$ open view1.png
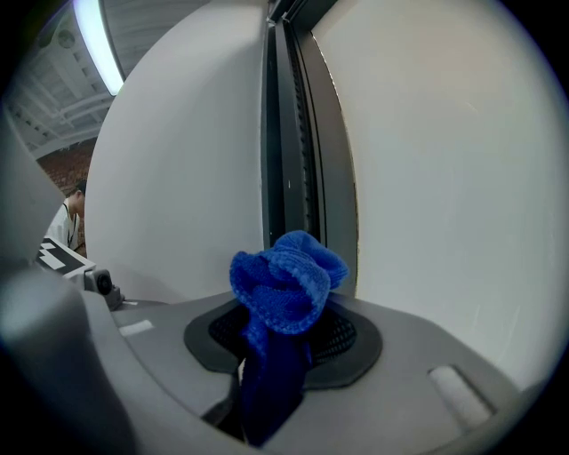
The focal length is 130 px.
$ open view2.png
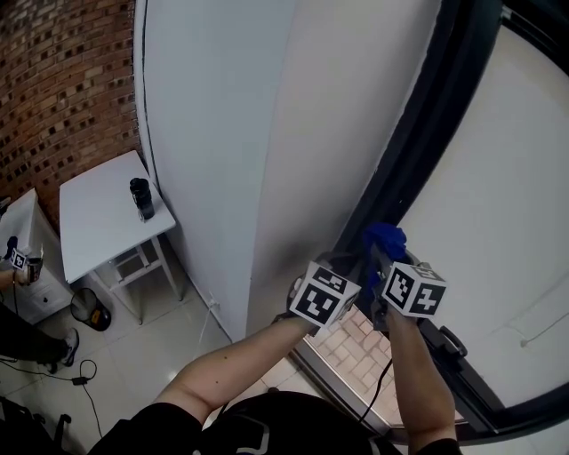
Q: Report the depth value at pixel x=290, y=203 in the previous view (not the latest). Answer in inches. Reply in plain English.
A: The estimated depth of pixel x=290, y=203 in the previous view (not the latest) from the camera is 5.3 in.
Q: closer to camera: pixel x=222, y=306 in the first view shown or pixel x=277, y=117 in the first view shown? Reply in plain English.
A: In the depth comparison of pixel x=222, y=306 in the first view shown and pixel x=277, y=117 in the first view shown, the closer one is pixel x=222, y=306 in the first view shown.
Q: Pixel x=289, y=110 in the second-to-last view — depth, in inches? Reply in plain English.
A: Pixel x=289, y=110 in the second-to-last view is at a depth of 5.1 in.
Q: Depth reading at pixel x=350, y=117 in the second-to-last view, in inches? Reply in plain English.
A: Pixel x=350, y=117 in the second-to-last view has a depth from the camera of 5.6 in.
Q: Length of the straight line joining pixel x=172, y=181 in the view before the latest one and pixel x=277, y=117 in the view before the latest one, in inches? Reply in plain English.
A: Measured point to point, pixel x=172, y=181 in the view before the latest one and pixel x=277, y=117 in the view before the latest one are 6.7 in apart.
